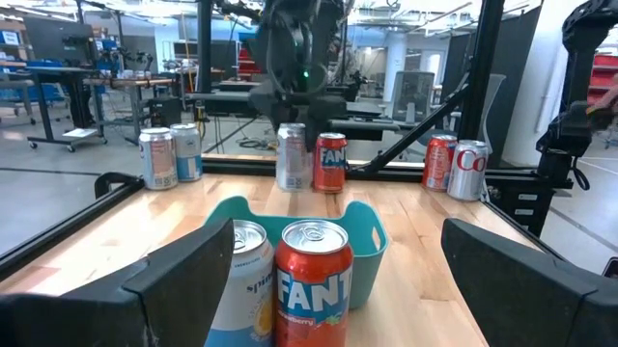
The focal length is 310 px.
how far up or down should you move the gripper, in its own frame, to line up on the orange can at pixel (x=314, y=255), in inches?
Down 3.0 inches.
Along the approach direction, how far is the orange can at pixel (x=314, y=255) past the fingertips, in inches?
Approx. 3.8 inches.
